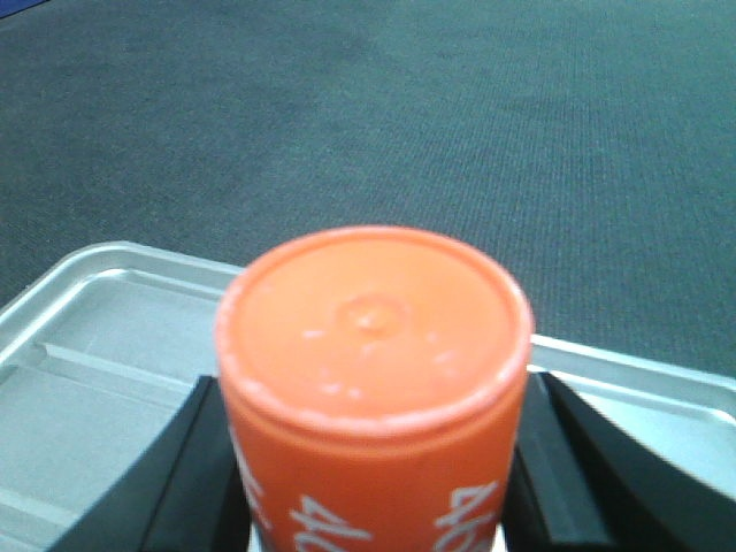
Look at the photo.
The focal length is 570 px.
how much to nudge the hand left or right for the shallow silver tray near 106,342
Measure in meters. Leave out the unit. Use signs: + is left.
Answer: 0.082
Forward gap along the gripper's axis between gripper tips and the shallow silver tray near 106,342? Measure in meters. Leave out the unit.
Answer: 0.058
